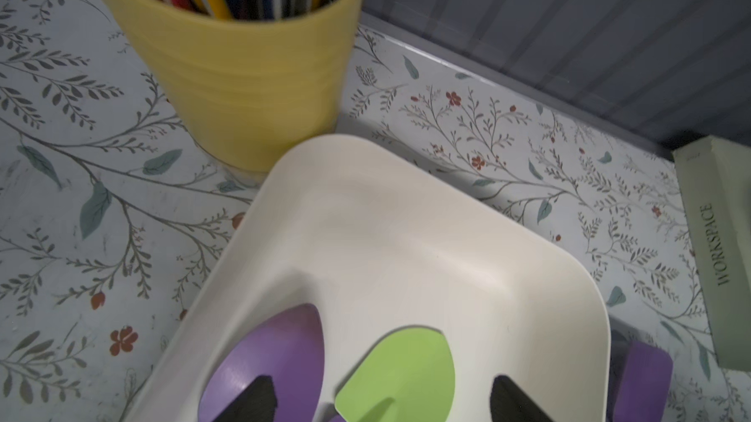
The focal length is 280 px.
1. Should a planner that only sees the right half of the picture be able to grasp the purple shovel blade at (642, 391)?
Yes
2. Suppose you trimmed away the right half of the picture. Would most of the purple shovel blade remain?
No
